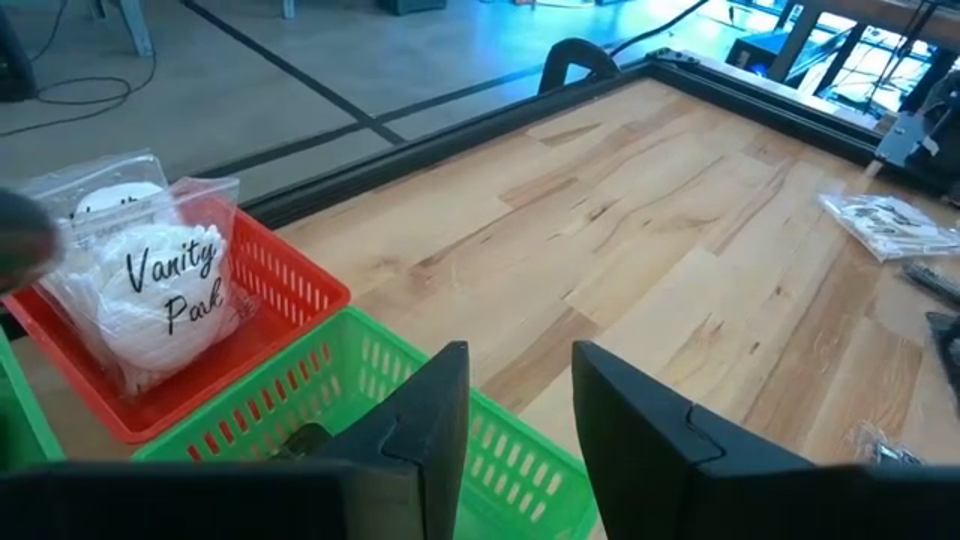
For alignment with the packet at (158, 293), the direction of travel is left.
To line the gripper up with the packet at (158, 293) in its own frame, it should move 170mm left and 34mm down.
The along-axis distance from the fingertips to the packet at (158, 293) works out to 121mm.
